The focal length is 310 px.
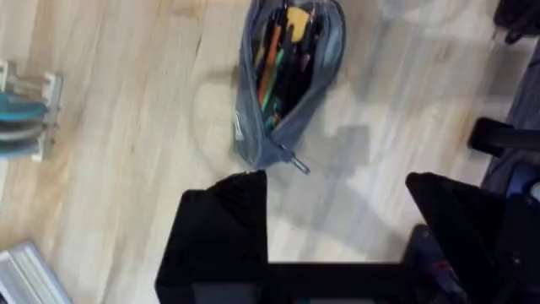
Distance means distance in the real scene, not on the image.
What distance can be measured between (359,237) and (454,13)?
34.0 centimetres

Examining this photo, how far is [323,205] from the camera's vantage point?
0.46m

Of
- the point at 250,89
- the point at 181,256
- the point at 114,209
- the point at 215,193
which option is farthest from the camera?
the point at 114,209

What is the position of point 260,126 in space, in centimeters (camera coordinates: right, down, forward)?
(-0.8, -3.3, 34.8)

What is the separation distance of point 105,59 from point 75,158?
150 millimetres

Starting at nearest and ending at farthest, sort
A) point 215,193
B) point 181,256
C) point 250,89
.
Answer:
point 181,256
point 215,193
point 250,89

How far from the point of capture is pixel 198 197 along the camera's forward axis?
16.1 cm

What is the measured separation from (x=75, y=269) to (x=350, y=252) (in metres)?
0.42

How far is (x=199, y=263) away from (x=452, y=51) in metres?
0.45

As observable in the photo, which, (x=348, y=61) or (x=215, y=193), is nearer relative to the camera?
(x=215, y=193)

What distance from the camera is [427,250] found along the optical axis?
45.0cm

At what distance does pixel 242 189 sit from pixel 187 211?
3.3 centimetres

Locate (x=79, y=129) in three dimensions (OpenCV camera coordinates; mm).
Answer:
(-273, -37, 446)

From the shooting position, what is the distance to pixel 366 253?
0.46 metres

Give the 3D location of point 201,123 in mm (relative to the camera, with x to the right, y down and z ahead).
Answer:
(-96, -45, 442)

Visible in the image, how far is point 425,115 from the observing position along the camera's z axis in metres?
0.44

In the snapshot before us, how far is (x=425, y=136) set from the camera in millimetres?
440

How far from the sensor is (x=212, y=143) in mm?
446

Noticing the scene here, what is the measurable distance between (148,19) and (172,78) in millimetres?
85

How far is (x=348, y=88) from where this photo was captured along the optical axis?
433 mm

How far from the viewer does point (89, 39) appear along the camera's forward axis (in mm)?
429

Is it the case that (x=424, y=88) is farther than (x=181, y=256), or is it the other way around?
(x=424, y=88)

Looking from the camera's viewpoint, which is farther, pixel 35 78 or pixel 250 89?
pixel 35 78
